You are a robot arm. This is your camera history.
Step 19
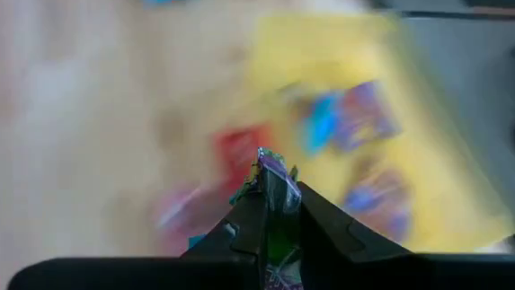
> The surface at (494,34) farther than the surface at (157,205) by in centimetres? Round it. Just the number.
209
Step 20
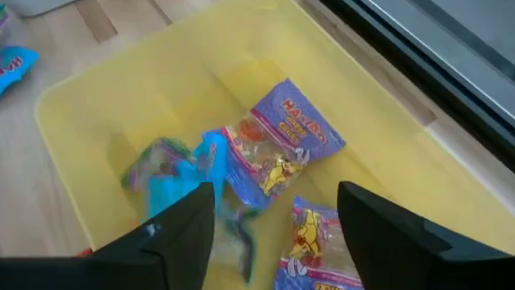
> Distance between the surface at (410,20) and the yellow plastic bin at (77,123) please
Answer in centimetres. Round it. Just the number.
31
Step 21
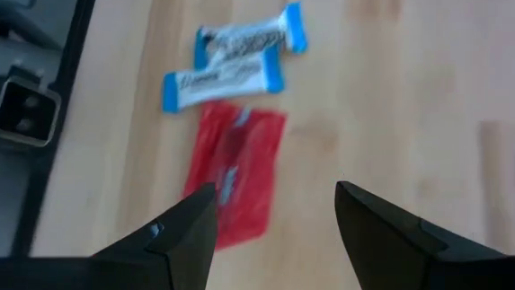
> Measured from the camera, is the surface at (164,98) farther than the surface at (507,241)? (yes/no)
yes
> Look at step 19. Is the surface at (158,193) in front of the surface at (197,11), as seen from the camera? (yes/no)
yes
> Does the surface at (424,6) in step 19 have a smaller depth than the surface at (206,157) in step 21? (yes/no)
no
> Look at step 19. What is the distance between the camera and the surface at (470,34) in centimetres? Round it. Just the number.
221
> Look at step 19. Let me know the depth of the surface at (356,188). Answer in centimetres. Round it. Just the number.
28
